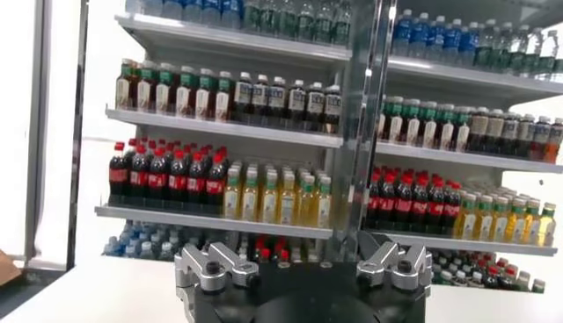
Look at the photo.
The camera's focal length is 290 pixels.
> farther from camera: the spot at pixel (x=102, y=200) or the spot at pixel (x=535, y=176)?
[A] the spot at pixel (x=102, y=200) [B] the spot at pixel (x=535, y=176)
B
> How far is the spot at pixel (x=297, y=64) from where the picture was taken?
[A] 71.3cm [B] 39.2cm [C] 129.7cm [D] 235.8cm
C
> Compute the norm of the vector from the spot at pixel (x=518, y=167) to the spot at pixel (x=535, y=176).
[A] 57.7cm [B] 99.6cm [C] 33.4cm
A
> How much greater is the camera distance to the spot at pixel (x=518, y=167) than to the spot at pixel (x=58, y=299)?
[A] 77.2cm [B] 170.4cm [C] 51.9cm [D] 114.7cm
A
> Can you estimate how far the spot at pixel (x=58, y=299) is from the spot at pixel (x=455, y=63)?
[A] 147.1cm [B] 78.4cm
A
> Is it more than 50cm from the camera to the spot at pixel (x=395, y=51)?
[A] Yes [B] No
A
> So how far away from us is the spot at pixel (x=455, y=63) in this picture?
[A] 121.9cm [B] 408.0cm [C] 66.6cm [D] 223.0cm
A
